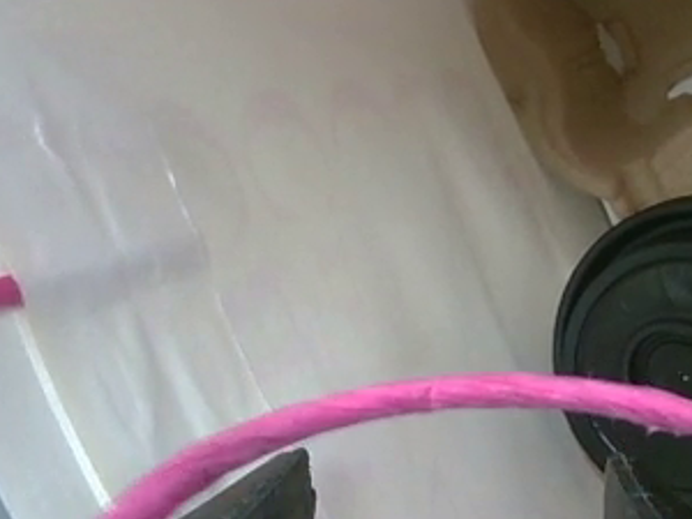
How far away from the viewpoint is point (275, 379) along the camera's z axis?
0.177 m

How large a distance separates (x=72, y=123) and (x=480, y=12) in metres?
0.192

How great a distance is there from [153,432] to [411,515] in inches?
2.56

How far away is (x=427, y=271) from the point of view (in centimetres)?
23.4

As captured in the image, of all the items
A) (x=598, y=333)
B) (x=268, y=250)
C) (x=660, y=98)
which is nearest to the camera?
(x=268, y=250)

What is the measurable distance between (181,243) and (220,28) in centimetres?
5.2

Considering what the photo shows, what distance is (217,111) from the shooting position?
0.620ft

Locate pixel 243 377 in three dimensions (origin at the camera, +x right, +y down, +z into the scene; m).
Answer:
(-0.018, 0.022, 0.170)

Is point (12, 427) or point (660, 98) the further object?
point (660, 98)

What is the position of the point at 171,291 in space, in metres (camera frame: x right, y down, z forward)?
(-0.030, 0.006, 0.164)

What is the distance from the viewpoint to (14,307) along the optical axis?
13.9 cm

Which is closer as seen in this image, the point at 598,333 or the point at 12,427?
the point at 12,427

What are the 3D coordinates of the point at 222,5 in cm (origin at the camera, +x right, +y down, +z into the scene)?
(-2.4, -5.2, 19.9)

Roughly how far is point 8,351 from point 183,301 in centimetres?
3.5

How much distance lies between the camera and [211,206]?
0.179 meters

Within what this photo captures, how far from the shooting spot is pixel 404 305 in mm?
221

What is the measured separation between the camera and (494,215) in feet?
0.897

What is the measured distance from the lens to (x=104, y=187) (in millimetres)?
159

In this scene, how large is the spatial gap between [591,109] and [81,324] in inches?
8.90

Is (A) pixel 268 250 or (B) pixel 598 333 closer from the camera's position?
(A) pixel 268 250

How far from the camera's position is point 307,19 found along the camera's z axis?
226 millimetres

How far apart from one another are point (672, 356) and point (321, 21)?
0.402 ft

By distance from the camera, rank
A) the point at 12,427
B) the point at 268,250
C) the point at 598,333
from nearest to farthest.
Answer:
the point at 12,427
the point at 268,250
the point at 598,333
